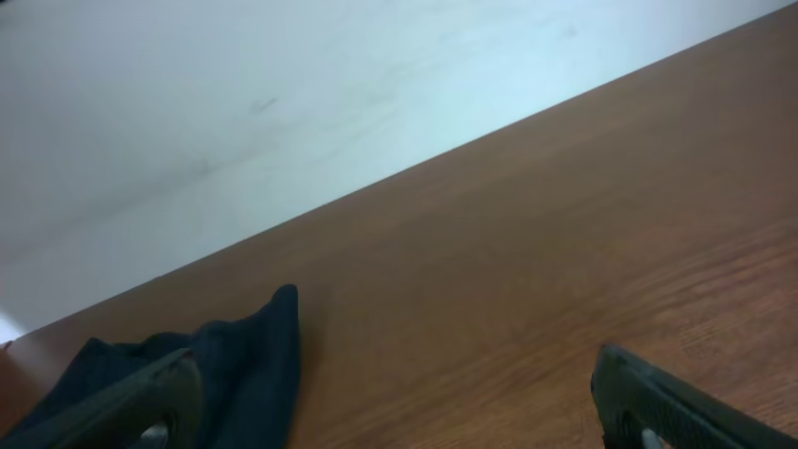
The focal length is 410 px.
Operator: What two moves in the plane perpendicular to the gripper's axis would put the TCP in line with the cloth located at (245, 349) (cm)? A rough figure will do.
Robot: left by 13, down by 17
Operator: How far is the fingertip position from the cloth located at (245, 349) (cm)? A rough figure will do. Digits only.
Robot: 29
